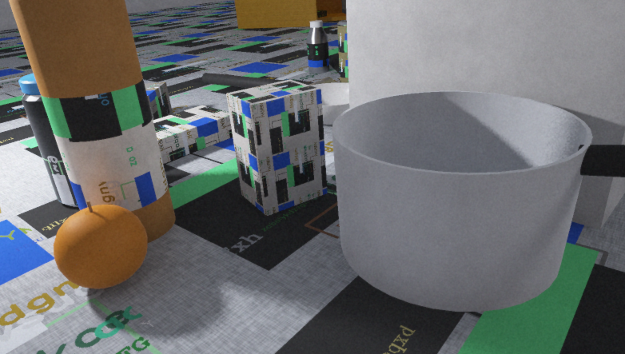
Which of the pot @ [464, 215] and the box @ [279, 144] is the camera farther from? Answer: The box.
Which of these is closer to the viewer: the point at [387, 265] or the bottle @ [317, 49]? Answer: The point at [387, 265].
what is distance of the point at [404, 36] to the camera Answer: 19.0 inches.
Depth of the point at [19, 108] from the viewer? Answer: 38.5 inches.
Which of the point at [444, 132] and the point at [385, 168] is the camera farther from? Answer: The point at [444, 132].
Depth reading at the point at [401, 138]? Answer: 18.5 inches.
